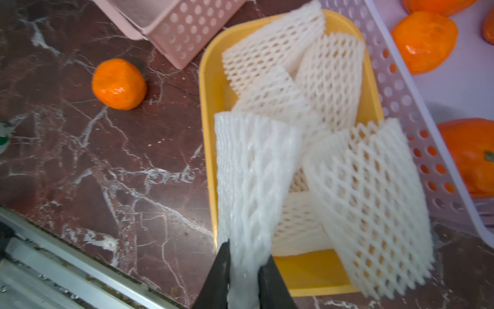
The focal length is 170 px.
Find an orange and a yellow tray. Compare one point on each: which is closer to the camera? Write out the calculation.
Orange: pixel (119, 84), depth ≈ 22.0 cm
Yellow tray: pixel (312, 273), depth ≈ 15.9 cm
Depths: 15.9 < 22.0
Closer to the camera: yellow tray
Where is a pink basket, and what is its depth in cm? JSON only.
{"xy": [179, 25], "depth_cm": 19.8}
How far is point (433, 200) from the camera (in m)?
0.16
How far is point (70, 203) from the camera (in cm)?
25.5
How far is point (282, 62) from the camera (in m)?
0.17
